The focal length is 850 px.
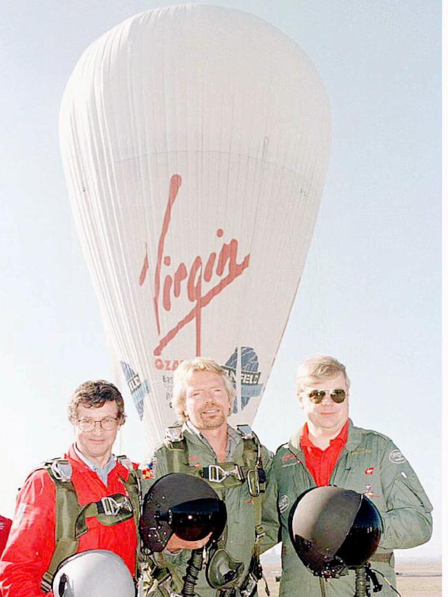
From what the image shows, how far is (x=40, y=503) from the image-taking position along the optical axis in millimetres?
3854

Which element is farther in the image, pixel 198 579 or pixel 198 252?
pixel 198 252

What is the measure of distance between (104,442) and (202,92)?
40.2ft

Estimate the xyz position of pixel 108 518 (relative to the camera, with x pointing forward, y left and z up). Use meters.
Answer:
(3.95, 0.53, -1.02)

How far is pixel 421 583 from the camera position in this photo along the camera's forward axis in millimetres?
46656

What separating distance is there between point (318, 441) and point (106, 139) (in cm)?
1223

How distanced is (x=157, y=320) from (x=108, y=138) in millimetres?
3496

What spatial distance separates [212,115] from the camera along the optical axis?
1545 centimetres

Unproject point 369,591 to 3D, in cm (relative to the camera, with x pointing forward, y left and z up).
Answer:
(402, -68, -138)

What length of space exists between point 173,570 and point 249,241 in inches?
457

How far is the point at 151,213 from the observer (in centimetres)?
1534

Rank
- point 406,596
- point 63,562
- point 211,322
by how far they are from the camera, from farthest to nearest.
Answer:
point 406,596 → point 211,322 → point 63,562

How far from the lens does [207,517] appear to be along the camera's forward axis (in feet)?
12.5

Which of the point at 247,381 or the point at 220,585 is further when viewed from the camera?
the point at 247,381

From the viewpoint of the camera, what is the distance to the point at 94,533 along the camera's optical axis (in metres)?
3.95

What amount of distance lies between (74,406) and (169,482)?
23.4 inches

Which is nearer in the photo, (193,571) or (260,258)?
(193,571)

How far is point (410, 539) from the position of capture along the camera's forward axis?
12.9ft

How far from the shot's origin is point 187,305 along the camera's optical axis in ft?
48.5

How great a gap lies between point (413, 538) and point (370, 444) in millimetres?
494

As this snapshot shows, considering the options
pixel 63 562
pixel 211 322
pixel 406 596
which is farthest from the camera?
pixel 406 596

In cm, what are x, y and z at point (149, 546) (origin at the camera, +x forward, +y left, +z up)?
(389, 34, -113)

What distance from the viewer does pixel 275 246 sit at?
15.8 meters
